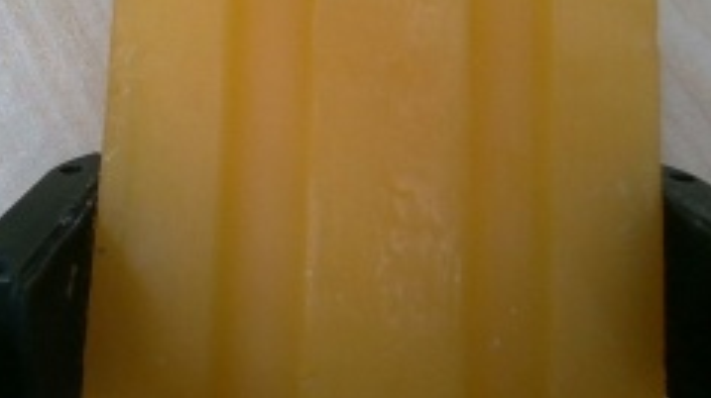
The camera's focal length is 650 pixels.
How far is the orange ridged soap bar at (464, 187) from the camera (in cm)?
7.4
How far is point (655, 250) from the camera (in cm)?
7.4
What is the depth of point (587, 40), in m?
0.08
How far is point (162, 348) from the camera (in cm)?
6.8
